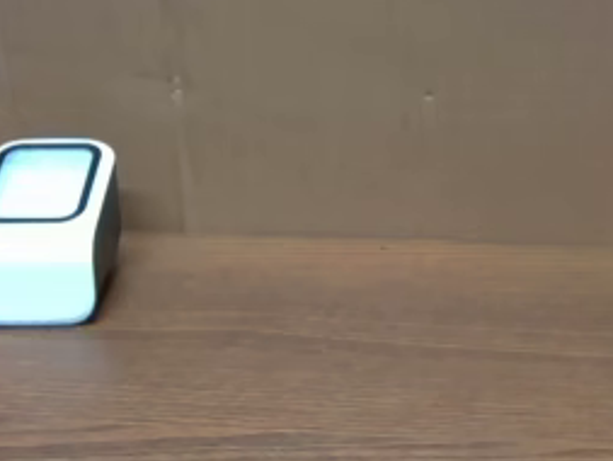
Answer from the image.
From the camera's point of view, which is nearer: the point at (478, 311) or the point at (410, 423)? The closer one is the point at (410, 423).
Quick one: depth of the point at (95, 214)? Approximately 0.522 meters.
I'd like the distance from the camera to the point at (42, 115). Roughly 0.643 meters.
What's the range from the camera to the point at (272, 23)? The depth is 0.593 meters.
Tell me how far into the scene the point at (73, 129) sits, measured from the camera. It's 0.644 meters away.
